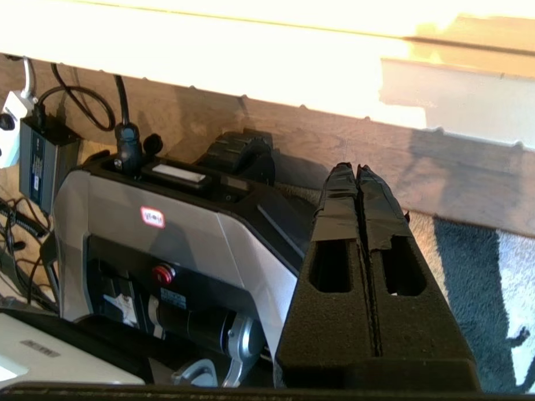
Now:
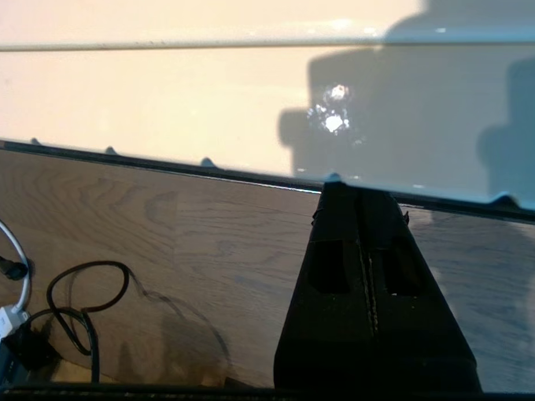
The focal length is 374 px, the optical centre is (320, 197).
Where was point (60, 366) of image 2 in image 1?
[83, 144]
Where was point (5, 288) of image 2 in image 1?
[7, 76]
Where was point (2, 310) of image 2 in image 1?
[11, 94]
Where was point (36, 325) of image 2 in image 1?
[50, 110]
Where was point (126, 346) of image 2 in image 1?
[143, 116]
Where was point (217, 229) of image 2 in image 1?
out of view
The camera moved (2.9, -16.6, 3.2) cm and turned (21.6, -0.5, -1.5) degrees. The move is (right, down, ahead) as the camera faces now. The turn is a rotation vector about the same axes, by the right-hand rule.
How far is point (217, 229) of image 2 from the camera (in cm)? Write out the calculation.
Match in image 1: out of view, so can't triangulate
Depth: about 58.4 cm
